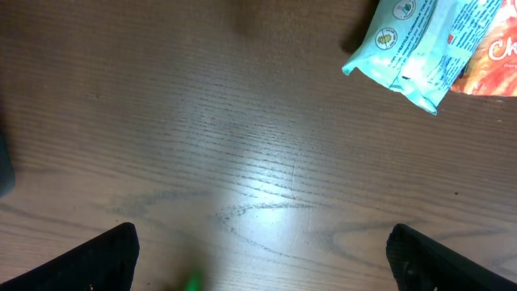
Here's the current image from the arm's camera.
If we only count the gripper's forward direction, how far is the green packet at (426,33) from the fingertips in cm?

10.6

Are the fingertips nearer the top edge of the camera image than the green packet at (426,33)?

no

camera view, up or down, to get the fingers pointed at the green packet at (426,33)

up

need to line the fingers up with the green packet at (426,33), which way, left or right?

right

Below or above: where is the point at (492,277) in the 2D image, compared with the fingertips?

below

